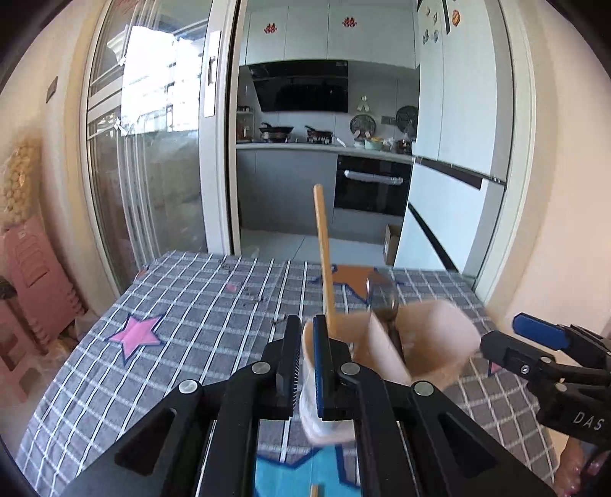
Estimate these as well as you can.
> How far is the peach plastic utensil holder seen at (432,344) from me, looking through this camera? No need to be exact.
9 inches
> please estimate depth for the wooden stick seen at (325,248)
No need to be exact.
7 inches
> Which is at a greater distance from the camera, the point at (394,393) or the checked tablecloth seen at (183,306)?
The checked tablecloth seen at (183,306)
